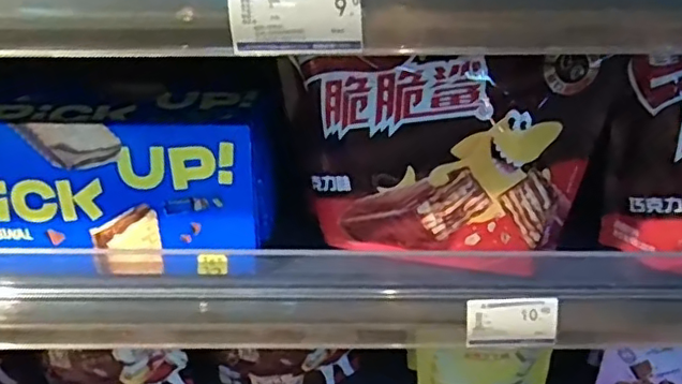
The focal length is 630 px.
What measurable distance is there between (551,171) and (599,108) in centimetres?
5.3

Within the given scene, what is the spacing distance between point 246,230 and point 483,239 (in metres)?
0.165

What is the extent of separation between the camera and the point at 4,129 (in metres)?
0.442

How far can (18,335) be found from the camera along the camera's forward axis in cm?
49.2

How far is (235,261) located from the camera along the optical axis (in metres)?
0.451

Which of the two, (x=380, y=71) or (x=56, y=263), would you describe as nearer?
(x=380, y=71)

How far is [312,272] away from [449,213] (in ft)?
0.351

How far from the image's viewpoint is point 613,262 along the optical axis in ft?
1.422

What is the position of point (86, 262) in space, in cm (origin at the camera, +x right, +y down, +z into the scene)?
(-17.6, 4.9, 45.9)

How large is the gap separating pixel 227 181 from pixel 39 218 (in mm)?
131

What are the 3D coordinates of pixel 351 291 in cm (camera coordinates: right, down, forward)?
(0.8, 7.2, 46.0)

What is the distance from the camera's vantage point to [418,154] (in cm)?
42.1

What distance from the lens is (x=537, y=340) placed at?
0.450 meters

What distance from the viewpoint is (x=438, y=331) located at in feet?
1.503

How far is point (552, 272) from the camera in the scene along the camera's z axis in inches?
17.22

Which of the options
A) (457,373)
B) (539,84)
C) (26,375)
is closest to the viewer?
(539,84)

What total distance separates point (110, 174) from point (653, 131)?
367mm

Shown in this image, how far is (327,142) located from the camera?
0.450m

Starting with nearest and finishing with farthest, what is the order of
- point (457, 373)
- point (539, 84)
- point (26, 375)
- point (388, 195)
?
1. point (539, 84)
2. point (388, 195)
3. point (457, 373)
4. point (26, 375)

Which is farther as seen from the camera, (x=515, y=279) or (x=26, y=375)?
(x=26, y=375)

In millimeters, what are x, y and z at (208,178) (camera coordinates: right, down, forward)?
(-89, -9, 439)

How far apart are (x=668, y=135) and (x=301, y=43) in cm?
25.5

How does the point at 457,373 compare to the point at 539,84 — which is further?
the point at 457,373
